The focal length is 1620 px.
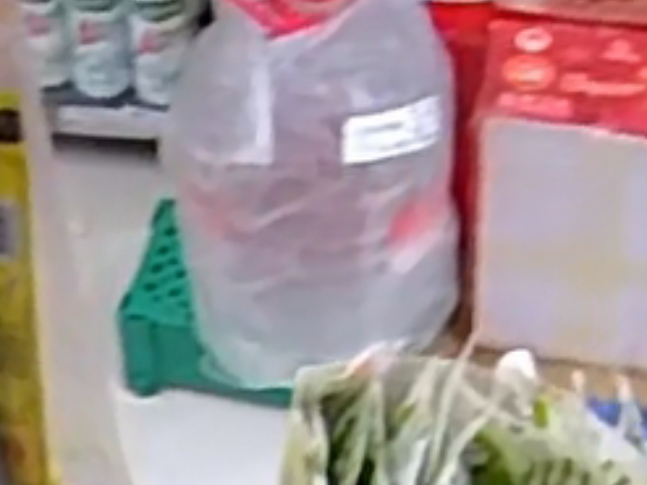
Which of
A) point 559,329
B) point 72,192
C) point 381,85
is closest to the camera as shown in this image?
point 381,85

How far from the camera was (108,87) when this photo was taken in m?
1.802

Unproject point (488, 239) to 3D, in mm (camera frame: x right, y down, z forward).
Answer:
(151, -3, 1481)

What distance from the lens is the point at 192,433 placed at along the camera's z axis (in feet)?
5.550

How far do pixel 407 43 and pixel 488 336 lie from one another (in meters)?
0.349

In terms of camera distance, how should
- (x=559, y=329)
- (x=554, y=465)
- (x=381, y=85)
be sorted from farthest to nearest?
1. (x=559, y=329)
2. (x=381, y=85)
3. (x=554, y=465)

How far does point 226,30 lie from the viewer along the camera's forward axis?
4.475 feet

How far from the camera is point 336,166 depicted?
53.20 inches

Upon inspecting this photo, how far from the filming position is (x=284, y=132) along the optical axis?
1321 millimetres

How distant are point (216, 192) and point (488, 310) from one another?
32.9 centimetres

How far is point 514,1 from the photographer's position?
147.0 centimetres

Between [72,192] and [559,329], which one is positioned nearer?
[559,329]

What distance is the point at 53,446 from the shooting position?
0.605 metres

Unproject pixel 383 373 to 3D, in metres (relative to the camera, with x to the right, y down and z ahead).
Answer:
(0.025, 0.054, 0.676)

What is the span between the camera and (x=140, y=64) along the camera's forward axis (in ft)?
5.795

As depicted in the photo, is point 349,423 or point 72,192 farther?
point 72,192

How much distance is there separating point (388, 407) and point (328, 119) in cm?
66.2

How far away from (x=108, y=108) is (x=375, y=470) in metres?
1.224

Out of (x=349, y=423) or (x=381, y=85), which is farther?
(x=381, y=85)

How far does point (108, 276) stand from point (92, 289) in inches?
0.94

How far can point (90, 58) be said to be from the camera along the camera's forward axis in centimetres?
177.6

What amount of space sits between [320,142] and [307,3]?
115 millimetres

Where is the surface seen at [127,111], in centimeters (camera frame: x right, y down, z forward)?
(-22.3, -14.9, 182.8)
